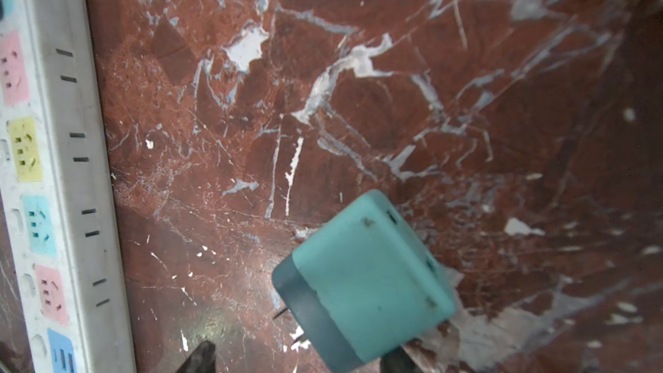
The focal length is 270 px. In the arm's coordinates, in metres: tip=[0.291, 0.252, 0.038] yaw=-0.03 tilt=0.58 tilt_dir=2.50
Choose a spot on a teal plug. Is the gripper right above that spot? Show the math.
Teal plug: at (361, 284)
Going straight down, the gripper lands at: (321, 313)
Gap right in the image ≈ 0.023 m
Gap up in the image ≈ 0.029 m
Image right, in the arm's axes = (cos(yaw), sin(yaw)) = (cos(-0.03), sin(-0.03)) = (1.000, -0.030)
Image up, in the arm's axes = (-sin(yaw), cos(yaw)) = (0.030, 1.000)
Move = gap right × image right + gap up × image up = 0.023 × (1.000, -0.030) + 0.029 × (0.030, 1.000) = (0.024, 0.028) m
Target = tip + move = (0.291, 0.252) + (0.024, 0.028) = (0.315, 0.280) m
Length of the move = √(0.024² + 0.028²) = 0.037 m
Lined up (within 0.02 m)? 0.037 ≥ 0.02, so no
